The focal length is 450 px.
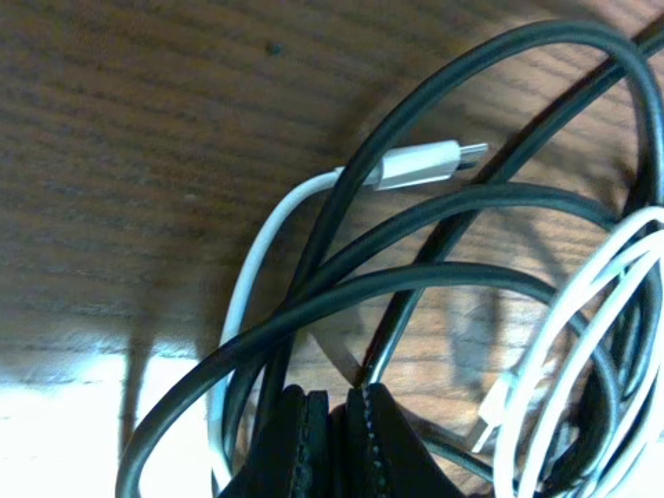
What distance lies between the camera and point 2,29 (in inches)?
2.44

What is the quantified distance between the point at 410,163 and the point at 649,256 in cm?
7.3

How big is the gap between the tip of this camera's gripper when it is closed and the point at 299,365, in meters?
0.01

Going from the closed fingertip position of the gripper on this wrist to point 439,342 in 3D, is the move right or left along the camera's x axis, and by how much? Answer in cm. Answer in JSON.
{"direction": "right", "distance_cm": 3.0}

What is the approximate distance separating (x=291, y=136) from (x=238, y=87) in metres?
0.01

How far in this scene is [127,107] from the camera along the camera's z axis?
2.81 inches

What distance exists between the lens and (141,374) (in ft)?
0.30

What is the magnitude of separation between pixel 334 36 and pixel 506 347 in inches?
3.94

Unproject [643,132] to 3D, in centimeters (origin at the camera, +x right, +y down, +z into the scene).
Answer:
(8.4, -3.1, 11.9)

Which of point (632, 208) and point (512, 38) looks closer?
point (512, 38)

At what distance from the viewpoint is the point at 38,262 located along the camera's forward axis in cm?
7.5

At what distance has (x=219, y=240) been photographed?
86 mm

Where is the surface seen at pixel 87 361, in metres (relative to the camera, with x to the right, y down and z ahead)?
(-0.047, 0.022, 0.085)

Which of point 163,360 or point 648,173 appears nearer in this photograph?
point 163,360

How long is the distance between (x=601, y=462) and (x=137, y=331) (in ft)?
0.51

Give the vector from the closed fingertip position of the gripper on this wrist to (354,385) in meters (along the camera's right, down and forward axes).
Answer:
(0.007, 0.001, 0.018)

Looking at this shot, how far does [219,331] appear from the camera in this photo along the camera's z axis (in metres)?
0.09

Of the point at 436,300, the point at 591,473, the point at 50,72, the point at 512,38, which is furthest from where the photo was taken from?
the point at 591,473

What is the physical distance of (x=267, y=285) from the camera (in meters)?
0.09

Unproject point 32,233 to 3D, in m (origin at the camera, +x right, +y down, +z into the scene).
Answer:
(-0.049, -0.003, 0.073)

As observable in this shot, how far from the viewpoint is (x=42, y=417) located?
0.282 ft

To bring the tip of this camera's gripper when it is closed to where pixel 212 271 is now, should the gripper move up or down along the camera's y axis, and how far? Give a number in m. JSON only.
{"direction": "up", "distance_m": 0.029}

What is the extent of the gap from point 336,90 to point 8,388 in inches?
3.20

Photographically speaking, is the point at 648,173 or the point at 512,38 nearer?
the point at 512,38

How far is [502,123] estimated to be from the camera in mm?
101

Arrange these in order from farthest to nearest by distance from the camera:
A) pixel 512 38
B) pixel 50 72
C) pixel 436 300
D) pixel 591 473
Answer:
pixel 591 473
pixel 436 300
pixel 512 38
pixel 50 72

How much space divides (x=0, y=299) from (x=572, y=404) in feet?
0.54
